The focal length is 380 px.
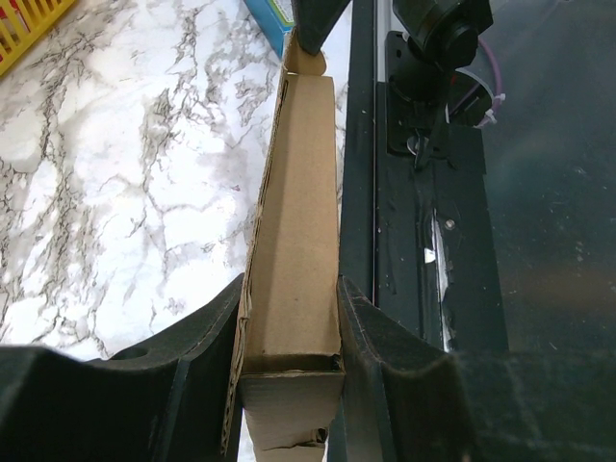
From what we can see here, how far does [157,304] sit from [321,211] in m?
0.23

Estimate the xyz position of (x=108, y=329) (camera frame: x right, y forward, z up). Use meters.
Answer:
(-0.169, 0.312, -0.078)

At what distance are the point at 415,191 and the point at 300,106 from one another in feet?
0.73

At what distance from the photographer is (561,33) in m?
0.55

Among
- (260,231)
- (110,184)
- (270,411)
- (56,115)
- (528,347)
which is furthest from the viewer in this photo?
(56,115)

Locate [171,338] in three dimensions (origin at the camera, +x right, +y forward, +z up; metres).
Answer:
(-0.031, 0.085, -0.023)

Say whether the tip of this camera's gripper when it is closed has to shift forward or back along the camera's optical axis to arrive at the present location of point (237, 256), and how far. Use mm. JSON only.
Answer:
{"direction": "forward", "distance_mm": 203}

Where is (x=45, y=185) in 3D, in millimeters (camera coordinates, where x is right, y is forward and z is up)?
(-255, 359, 49)

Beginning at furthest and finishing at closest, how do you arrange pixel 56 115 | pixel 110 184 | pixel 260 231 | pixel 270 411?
pixel 56 115 > pixel 110 184 > pixel 260 231 > pixel 270 411

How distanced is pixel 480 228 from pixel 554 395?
0.40 meters

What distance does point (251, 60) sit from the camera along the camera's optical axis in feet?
1.50

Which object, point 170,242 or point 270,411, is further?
point 170,242

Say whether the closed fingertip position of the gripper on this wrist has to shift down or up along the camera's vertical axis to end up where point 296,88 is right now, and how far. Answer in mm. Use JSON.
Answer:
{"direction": "up", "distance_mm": 110}

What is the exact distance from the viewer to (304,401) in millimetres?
121

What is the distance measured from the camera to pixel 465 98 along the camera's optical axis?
18.56 inches

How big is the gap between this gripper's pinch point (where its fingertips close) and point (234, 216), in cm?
23.3

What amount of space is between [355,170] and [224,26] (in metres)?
0.26

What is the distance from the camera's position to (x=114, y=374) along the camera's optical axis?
4.3 cm

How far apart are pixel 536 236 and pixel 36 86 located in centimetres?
56.3

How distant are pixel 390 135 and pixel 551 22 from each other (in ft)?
1.19

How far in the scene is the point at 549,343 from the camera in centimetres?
35.0

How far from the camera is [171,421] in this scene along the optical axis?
6.0 centimetres

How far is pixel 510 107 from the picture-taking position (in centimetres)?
47.3

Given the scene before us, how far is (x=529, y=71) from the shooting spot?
506 millimetres

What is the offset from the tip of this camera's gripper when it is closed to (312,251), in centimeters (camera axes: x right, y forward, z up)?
(0.7, -0.7, 1.3)

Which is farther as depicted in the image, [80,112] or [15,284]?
[80,112]

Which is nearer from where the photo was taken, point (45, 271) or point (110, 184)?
point (45, 271)
